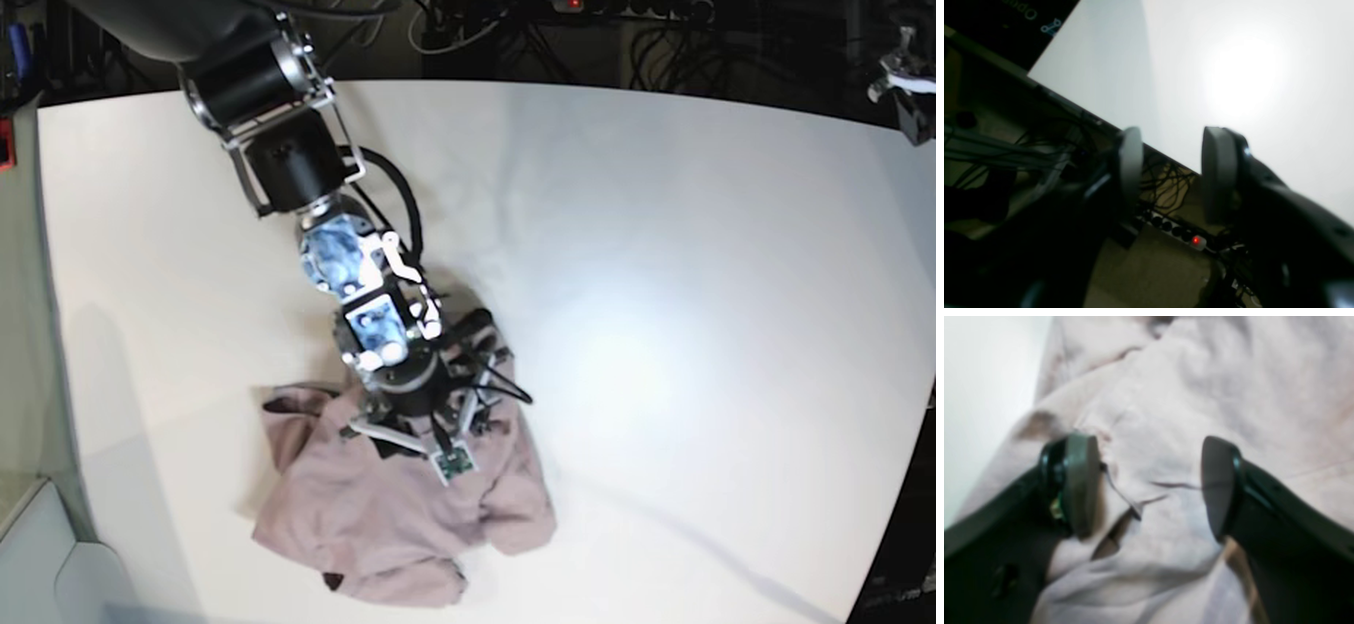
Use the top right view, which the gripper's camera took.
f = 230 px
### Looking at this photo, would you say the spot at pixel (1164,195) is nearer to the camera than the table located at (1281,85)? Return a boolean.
false

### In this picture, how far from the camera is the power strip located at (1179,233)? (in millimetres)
869 mm

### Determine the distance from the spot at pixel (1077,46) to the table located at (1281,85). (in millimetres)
236 mm

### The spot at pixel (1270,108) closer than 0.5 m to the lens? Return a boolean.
true

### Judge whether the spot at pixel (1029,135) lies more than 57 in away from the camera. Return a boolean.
false

